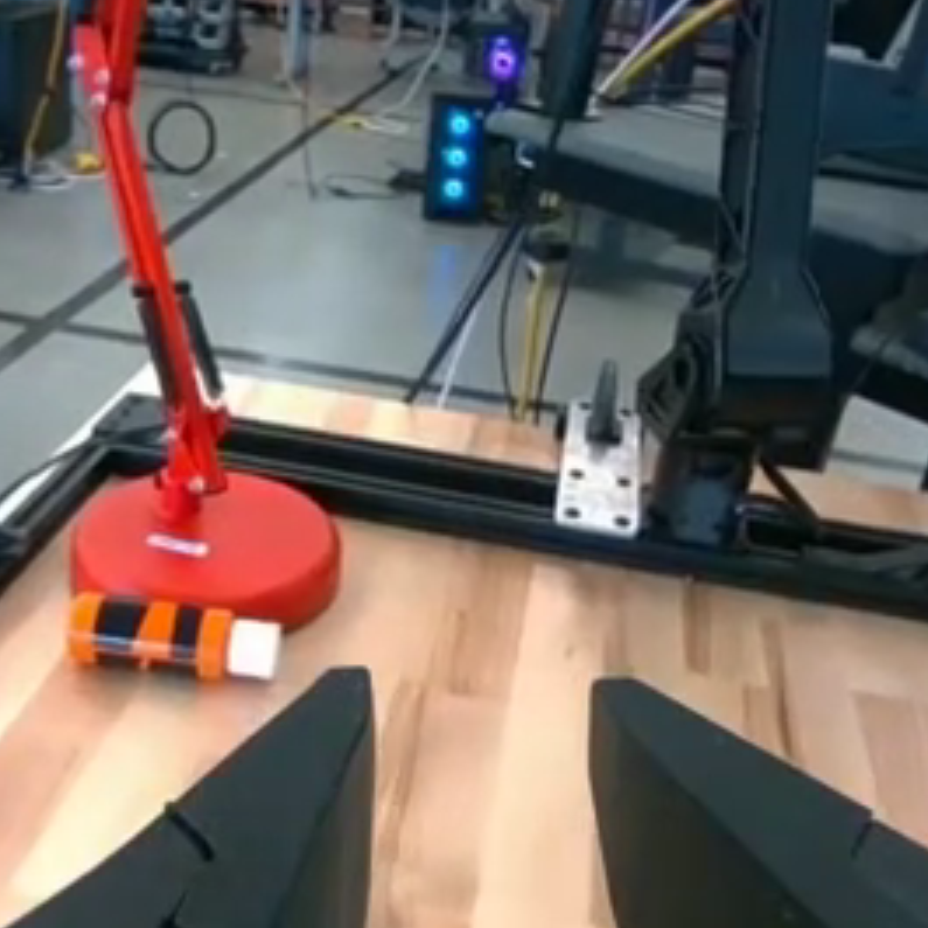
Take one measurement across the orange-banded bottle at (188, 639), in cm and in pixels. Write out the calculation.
Real span ≈ 10.0 cm
Edges: (68, 625), (276, 650)
Span in pixels = √((276 - 68)² + (650 - 625)²) = 209 px
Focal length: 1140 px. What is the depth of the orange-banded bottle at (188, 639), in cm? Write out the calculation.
Depth = focal length · real span / span in pixels = 1140 · 10.0 / 209 = 54.5 cm
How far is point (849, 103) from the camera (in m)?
1.04
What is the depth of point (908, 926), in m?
0.06
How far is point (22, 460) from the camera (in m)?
2.42
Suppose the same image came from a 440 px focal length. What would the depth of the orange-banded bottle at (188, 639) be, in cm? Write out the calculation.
Depth = focal length · real span / span in pixels = 440 · 10.0 / 209 = 21.1 cm
